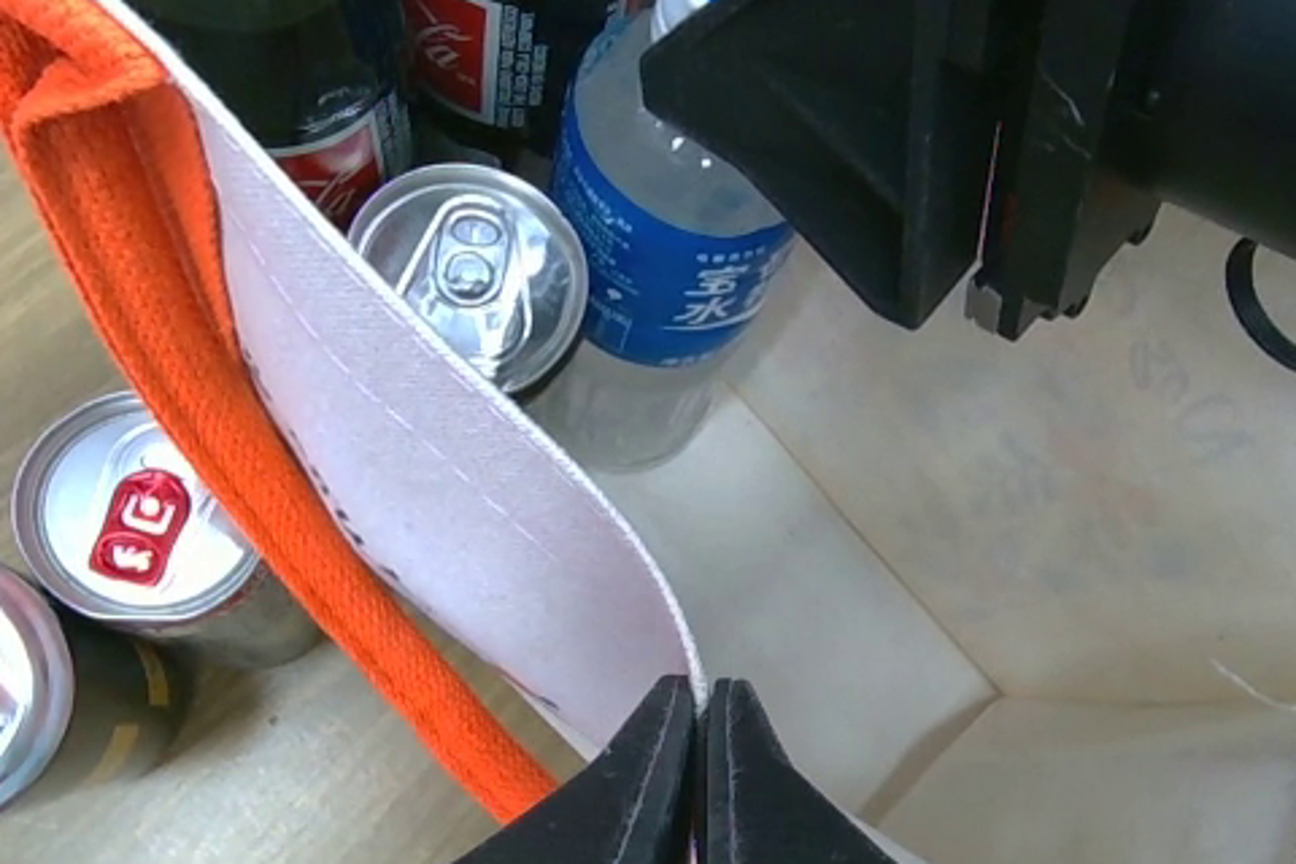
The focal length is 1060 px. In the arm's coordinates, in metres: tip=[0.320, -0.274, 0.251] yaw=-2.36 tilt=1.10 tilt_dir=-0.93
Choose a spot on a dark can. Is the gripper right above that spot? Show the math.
Dark can: at (4, 695)
Going straight down, the gripper lands at: (553, 751)
Offset right in the picture ≈ -0.117 m
Offset up in the picture ≈ 0.005 m
Picture right, in the arm's axes = (cos(yaw), sin(yaw)) = (cos(-2.36), sin(-2.36)) = (-0.710, -0.704)
Picture up, in the arm's axes = (-sin(yaw), cos(yaw)) = (0.704, -0.710)
Move = offset right · picture right + offset up · picture up = -0.117 · (-0.710, -0.704) + 0.005 · (0.704, -0.710) = (0.087, 0.079) m
Goal = tip + move = (0.320, -0.274) + (0.087, 0.079) = (0.407, -0.195) m
Distance to move = √(0.087² + 0.079²) = 0.118 m
Lined up (within 0.02 m)? 0.118 ≥ 0.02, so no
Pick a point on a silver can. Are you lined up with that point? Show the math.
Silver can: at (473, 244)
Going straight down, the gripper lands at: (553, 751)
Offset right in the picture ≈ -0.035 m
Offset up in the picture ≈ 0.108 m
Picture right, in the arm's axes = (cos(yaw), sin(yaw)) = (cos(-2.36), sin(-2.36)) = (-0.710, -0.704)
Picture up, in the arm's axes = (-sin(yaw), cos(yaw)) = (0.704, -0.710)
Move = offset right · picture right + offset up · picture up = -0.035 · (-0.710, -0.704) + 0.108 · (0.704, -0.710) = (0.101, -0.052) m
Goal = tip + move = (0.320, -0.274) + (0.101, -0.052) = (0.421, -0.326) m
Distance to move = √(0.101² + (-0.052)²) = 0.114 m
Lined up (within 0.02 m)? 0.114 ≥ 0.02, so no
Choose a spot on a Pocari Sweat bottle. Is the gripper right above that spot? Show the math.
Pocari Sweat bottle: at (689, 244)
Going straight down, the gripper lands at: (553, 751)
Offset right in the picture ≈ 0.012 m
Offset up in the picture ≈ 0.108 m
Picture right, in the arm's axes = (cos(yaw), sin(yaw)) = (cos(-2.36), sin(-2.36)) = (-0.710, -0.704)
Picture up, in the arm's axes = (-sin(yaw), cos(yaw)) = (0.704, -0.710)
Move = offset right · picture right + offset up · picture up = 0.012 · (-0.710, -0.704) + 0.108 · (0.704, -0.710) = (0.068, -0.085) m
Goal = tip + move = (0.320, -0.274) + (0.068, -0.085) = (0.388, -0.359) m
Distance to move = √(0.068² + (-0.085)²) = 0.109 m
Lined up (within 0.02 m)? 0.109 ≥ 0.02, so no
